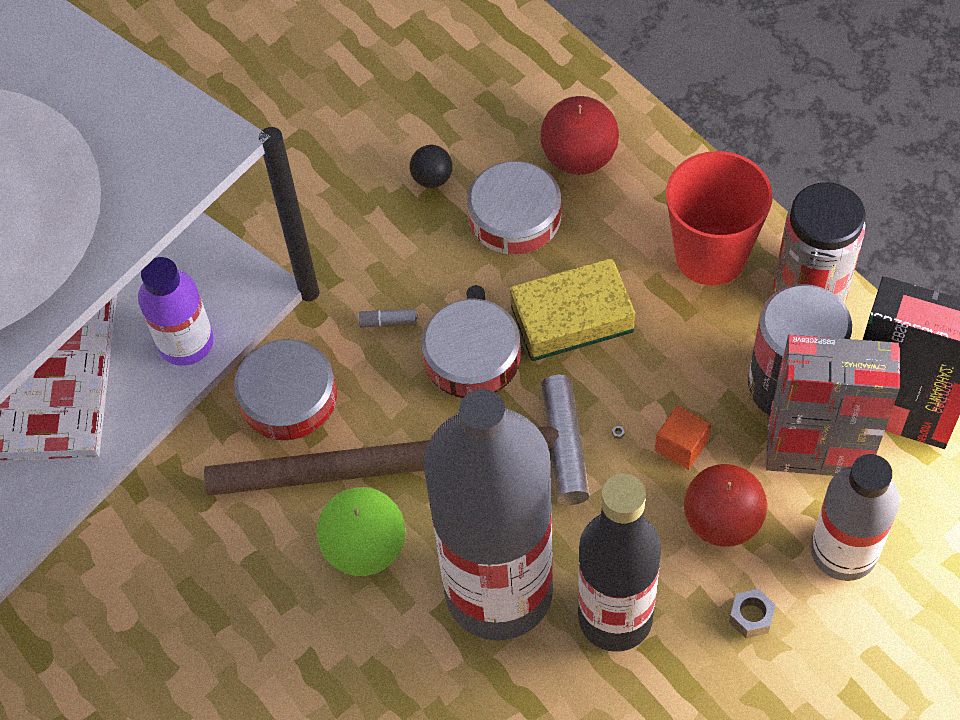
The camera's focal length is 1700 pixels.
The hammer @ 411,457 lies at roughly 4.6ft from the camera.
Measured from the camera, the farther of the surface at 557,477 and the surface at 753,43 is the surface at 753,43.
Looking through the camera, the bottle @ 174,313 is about 4.6ft away.
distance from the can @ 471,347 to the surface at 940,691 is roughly 1.5ft
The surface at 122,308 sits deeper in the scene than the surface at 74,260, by 0.9ft.
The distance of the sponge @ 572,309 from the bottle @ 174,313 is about 1.1ft.
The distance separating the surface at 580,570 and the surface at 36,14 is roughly 2.1ft.
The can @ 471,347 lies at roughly 4.8ft from the camera.
